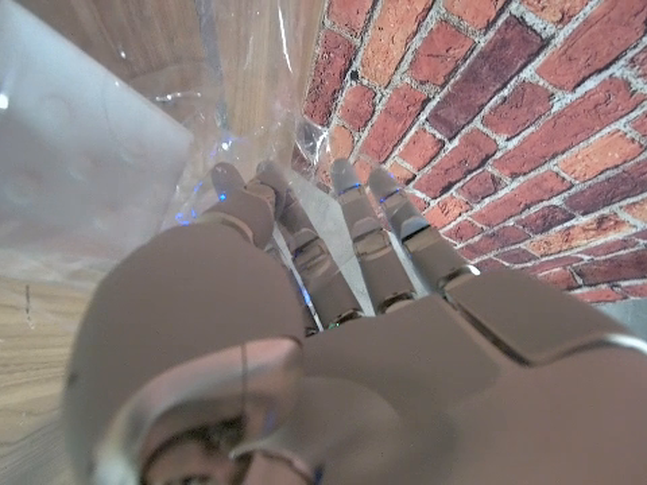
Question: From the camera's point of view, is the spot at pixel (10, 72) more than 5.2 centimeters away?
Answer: Yes.

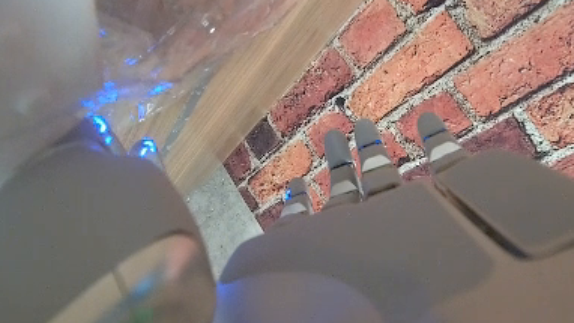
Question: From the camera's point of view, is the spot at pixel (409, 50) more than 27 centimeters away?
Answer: Yes.

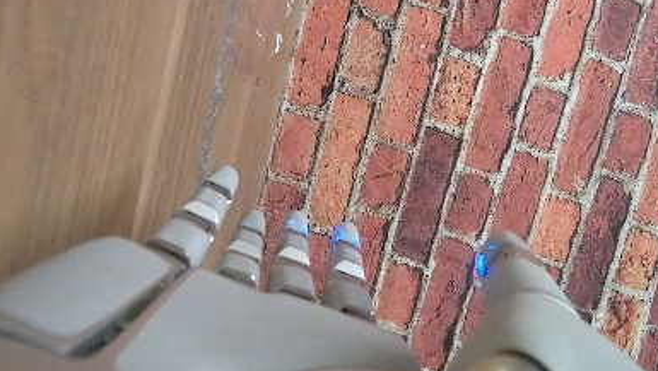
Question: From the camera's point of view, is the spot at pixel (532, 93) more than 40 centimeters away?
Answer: Yes.

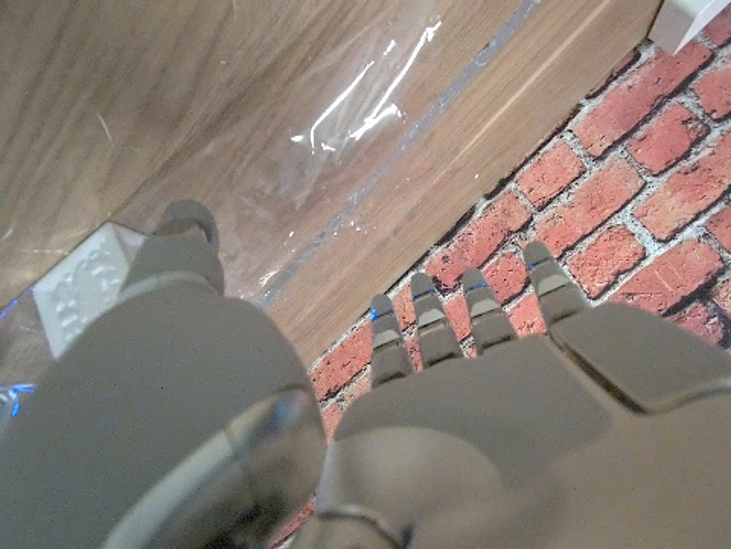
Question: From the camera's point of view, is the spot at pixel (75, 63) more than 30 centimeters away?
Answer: No.

